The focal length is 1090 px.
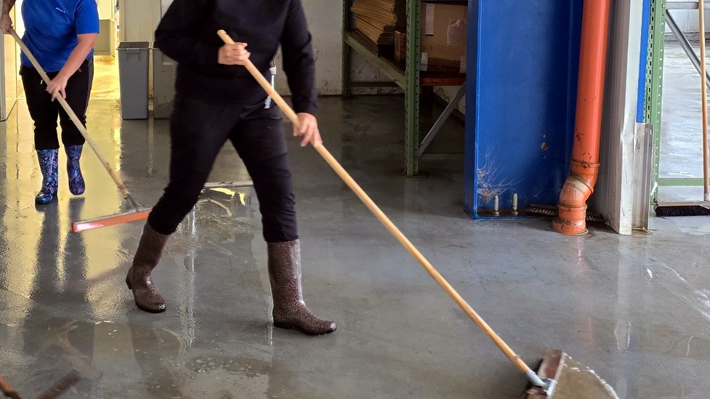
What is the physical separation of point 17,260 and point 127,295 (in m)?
0.77

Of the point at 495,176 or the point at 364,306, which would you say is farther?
the point at 495,176

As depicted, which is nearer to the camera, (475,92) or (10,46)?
(475,92)

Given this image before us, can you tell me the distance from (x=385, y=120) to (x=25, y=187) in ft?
11.7

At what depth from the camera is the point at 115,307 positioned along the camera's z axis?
4502 mm

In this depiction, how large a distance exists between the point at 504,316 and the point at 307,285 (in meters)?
0.88

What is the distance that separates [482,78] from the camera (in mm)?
5900

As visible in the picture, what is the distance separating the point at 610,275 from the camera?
5.13 metres

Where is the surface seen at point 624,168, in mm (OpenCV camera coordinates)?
(1385, -166, 5748)

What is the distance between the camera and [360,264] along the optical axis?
5205 mm

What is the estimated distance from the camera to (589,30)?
565cm

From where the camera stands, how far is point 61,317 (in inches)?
172

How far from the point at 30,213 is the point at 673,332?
3.44 meters

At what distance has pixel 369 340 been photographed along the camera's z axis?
13.9 ft

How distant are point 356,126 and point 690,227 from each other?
3.53m

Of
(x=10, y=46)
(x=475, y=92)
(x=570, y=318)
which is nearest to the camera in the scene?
(x=570, y=318)

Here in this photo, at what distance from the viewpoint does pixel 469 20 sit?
593 centimetres

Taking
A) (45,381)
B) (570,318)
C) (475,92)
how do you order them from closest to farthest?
(45,381) → (570,318) → (475,92)

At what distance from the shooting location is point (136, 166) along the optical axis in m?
7.23

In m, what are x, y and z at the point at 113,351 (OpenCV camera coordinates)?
(-0.90, 0.57, 4.02)

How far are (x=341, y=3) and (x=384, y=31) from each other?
7.48ft

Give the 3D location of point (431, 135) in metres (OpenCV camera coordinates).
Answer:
(0.48, -0.41, 6.92)

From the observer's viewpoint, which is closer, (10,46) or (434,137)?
(434,137)
